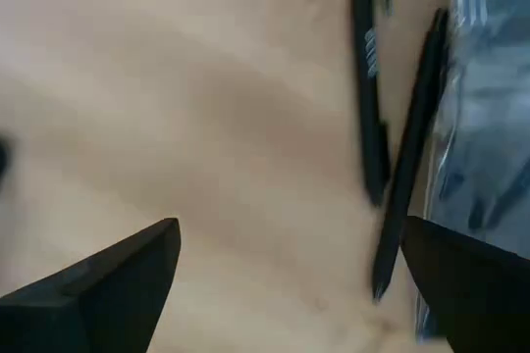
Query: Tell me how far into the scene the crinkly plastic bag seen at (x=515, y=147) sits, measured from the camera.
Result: approx. 14.9 centimeters
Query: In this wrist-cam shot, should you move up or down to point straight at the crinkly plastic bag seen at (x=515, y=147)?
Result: up
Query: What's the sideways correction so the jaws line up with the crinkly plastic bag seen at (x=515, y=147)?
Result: right 10.9 centimeters
